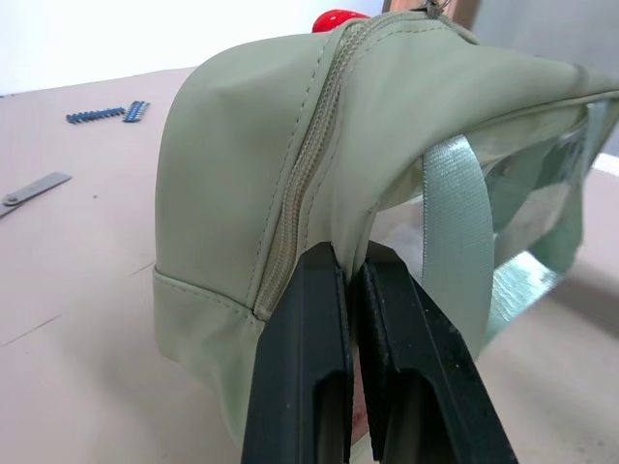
the point at (460, 188) camera range: 9.8 cm
the point at (65, 414) camera range: 17.8 cm
the point at (512, 141) camera range: 12.5 cm
the point at (94, 405) camera range: 18.3 cm
the point at (570, 444) camera range: 19.8 cm
the point at (274, 153) camera range: 10.9 cm
